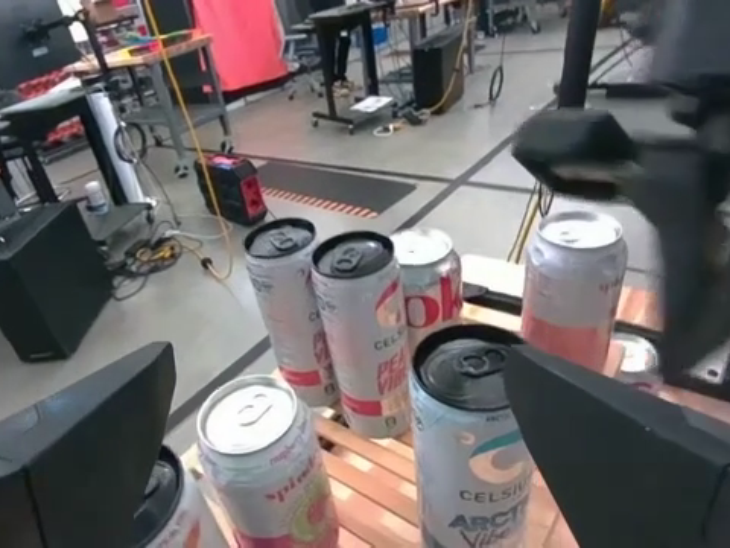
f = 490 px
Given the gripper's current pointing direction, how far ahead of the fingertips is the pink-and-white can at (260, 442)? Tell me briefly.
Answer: To be level with the pink-and-white can at (260, 442), the gripper must still advance 10.5cm.
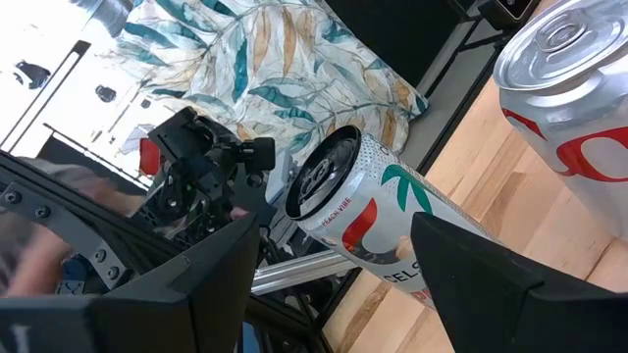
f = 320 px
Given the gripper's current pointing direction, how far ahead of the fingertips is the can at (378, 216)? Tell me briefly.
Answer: To be level with the can at (378, 216), the gripper must still advance 2.5cm.
